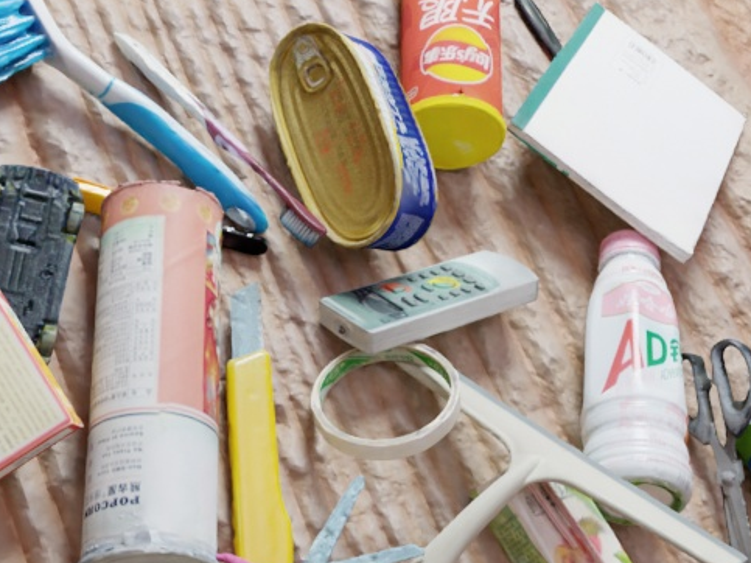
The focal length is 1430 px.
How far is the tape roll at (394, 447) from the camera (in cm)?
82.0
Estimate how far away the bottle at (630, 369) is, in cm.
90.6
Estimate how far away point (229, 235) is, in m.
0.83
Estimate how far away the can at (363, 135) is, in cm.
87.9
